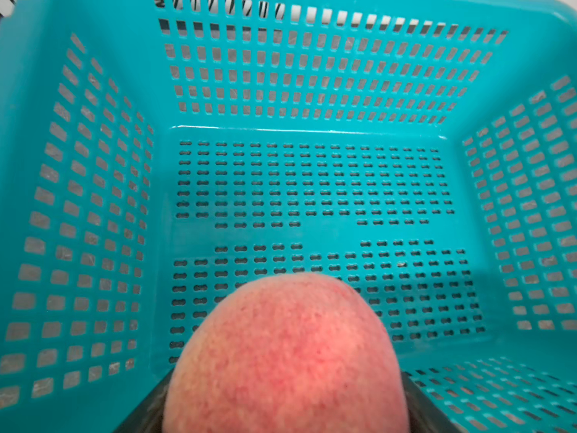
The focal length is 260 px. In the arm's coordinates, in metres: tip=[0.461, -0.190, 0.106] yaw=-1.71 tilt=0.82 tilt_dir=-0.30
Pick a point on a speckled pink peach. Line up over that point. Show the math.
Speckled pink peach: pixel (286, 384)
Spot straight below the gripper: (282, 377)
Error right in the picture ~ -0.005 m
Error up in the picture ~ 0.004 m
Picture right, in the arm's axes = (cos(yaw), sin(yaw)) = (cos(-1.71), sin(-1.71)) = (-0.139, -0.990)
Picture up, in the arm's axes = (-sin(yaw), cos(yaw)) = (0.990, -0.139)
Move = error right * picture right + error up * picture up = -0.005 * (-0.139, -0.990) + 0.004 * (0.990, -0.139) = (0.005, 0.004) m
New position = tip + move = (0.461, -0.190) + (0.005, 0.004) = (0.466, -0.186) m
Distance to move = sqrt(0.005**2 + 0.004**2) = 0.006 m
Lined up to begin with (within 0.02 m)? 0.006 < 0.02, so yes
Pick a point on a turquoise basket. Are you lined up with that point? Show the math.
Turquoise basket: pixel (416, 148)
Spot straight below the gripper: (282, 377)
Error right in the picture ~ 0.151 m
Error up in the picture ~ 0.174 m
Picture right, in the arm's axes = (cos(yaw), sin(yaw)) = (cos(-1.71), sin(-1.71)) = (-0.139, -0.990)
Picture up, in the arm's axes = (-sin(yaw), cos(yaw)) = (0.990, -0.139)
Move = error right * picture right + error up * picture up = 0.151 * (-0.139, -0.990) + 0.174 * (0.990, -0.139) = (0.151, -0.174) m
New position = tip + move = (0.461, -0.190) + (0.151, -0.174) = (0.612, -0.364) m
Distance to move = sqrt(0.151**2 + (-0.174)**2) = 0.230 m
Lined up (within 0.02 m)? 0.230 >= 0.02, so no
